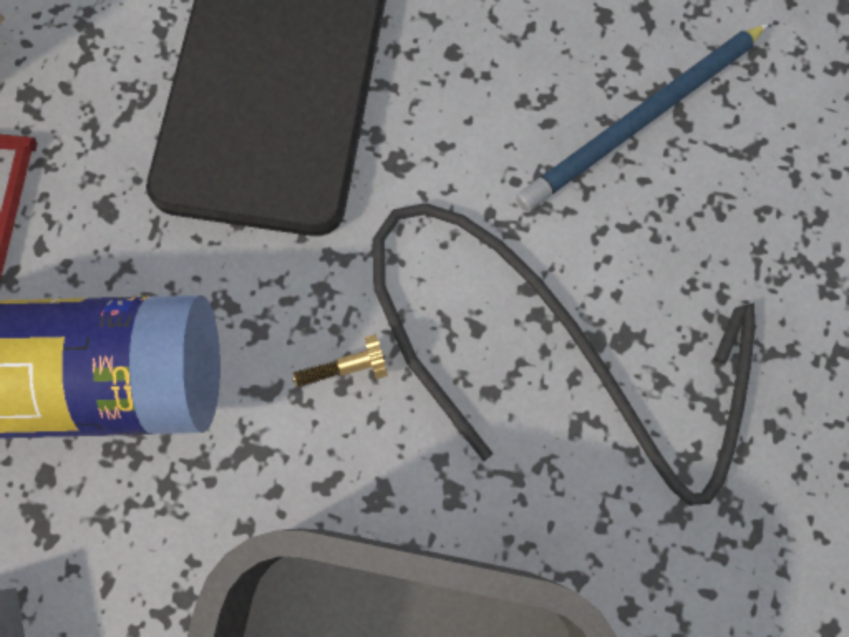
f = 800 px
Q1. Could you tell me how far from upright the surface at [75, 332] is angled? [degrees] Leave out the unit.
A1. 74

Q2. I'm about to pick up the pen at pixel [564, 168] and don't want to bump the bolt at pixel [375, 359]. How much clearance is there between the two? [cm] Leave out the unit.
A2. 6.8

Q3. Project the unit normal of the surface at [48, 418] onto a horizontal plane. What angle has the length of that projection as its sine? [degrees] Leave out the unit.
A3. 57

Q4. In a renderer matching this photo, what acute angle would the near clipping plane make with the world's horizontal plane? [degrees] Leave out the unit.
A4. 14

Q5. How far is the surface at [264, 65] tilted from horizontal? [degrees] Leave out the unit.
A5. 0

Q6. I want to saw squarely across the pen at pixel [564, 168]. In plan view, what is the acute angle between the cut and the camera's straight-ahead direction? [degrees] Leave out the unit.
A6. 37

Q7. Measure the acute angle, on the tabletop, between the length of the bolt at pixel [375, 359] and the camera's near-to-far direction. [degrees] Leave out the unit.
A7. 74

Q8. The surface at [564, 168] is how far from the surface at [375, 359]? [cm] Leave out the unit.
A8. 9.4

